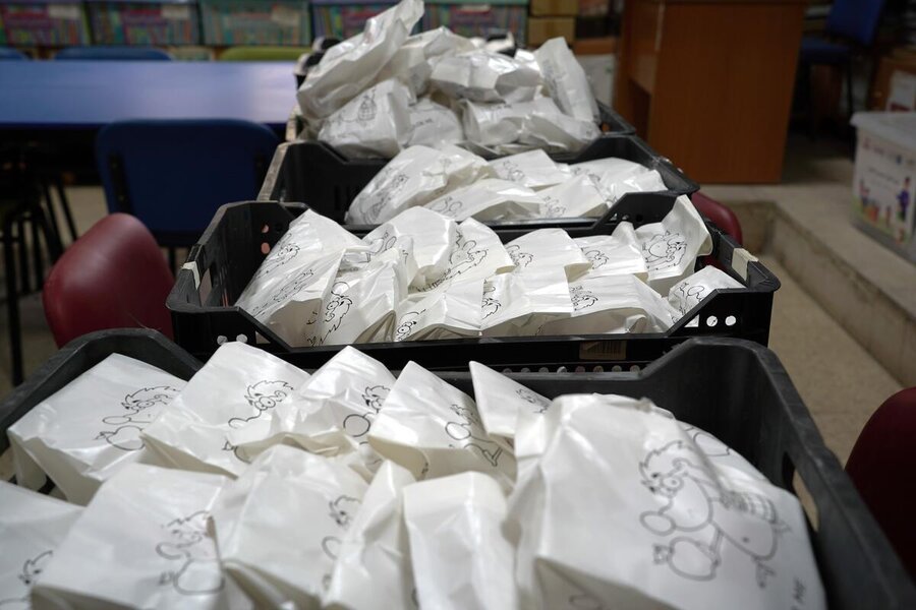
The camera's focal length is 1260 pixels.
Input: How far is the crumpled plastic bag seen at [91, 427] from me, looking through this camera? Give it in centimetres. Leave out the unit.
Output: 101.4
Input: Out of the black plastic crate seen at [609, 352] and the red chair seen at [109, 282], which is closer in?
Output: black plastic crate
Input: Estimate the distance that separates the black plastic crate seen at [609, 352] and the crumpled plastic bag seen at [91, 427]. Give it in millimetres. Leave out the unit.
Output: 460
